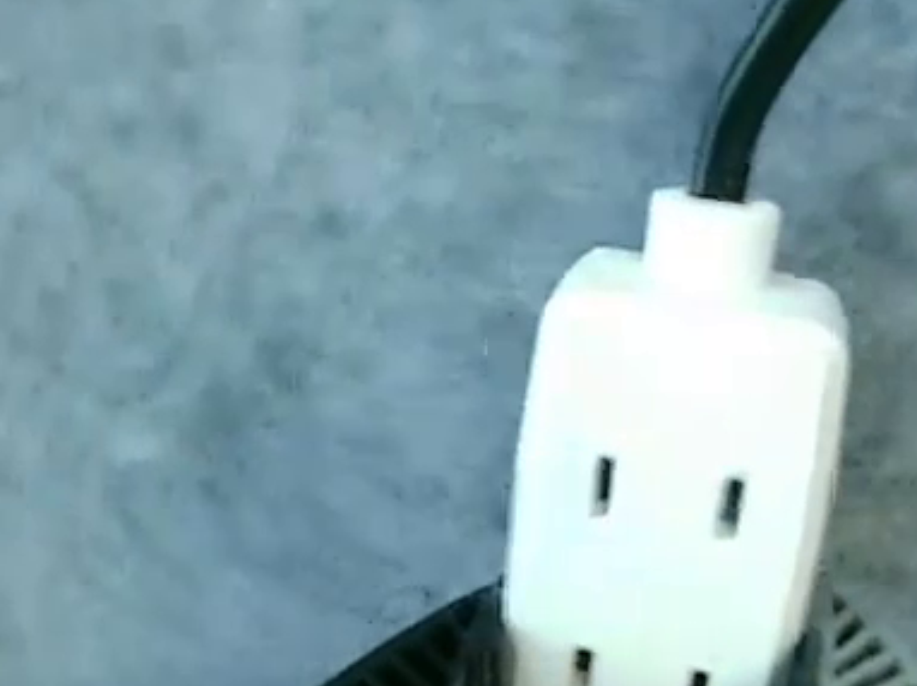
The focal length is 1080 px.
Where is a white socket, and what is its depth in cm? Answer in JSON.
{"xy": [682, 473], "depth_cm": 11.2}
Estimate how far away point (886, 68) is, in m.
0.117
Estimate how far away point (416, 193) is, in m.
0.137
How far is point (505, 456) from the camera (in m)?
0.149
